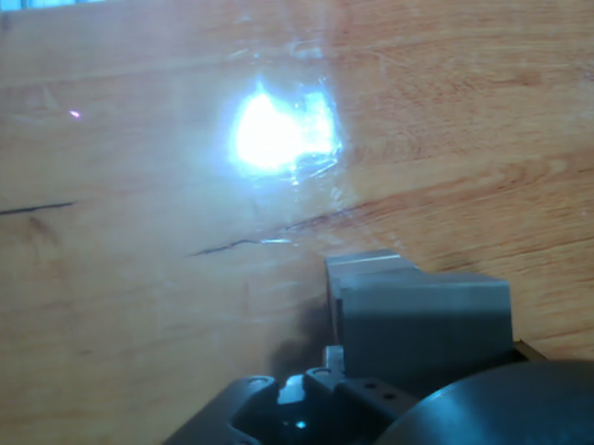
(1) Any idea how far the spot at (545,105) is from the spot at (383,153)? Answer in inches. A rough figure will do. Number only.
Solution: 6
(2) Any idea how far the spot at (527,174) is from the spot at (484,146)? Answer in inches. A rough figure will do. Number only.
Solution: 2
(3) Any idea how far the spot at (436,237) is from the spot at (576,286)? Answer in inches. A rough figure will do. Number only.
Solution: 5
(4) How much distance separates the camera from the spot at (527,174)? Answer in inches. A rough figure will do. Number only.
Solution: 19
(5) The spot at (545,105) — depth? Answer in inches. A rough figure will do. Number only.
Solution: 19
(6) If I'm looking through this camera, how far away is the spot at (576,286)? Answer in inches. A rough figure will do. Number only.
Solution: 19
